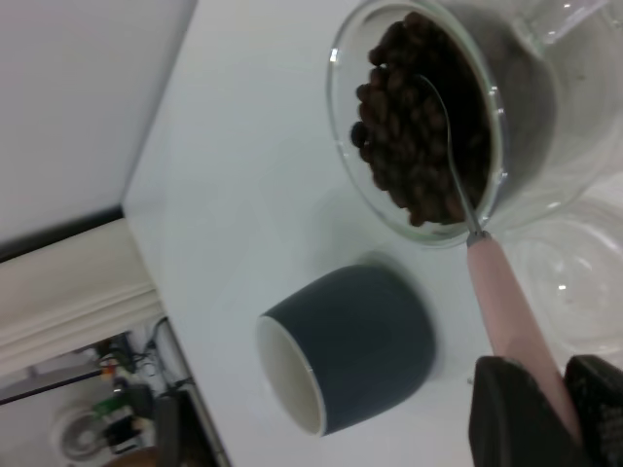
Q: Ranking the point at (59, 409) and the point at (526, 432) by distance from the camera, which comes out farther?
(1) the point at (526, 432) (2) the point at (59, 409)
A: (2)
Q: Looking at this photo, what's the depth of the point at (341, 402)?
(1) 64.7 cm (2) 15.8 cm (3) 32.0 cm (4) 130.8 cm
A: (3)
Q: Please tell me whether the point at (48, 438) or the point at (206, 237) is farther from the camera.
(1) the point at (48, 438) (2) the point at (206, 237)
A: (1)
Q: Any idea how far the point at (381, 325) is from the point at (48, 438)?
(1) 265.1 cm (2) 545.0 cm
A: (1)
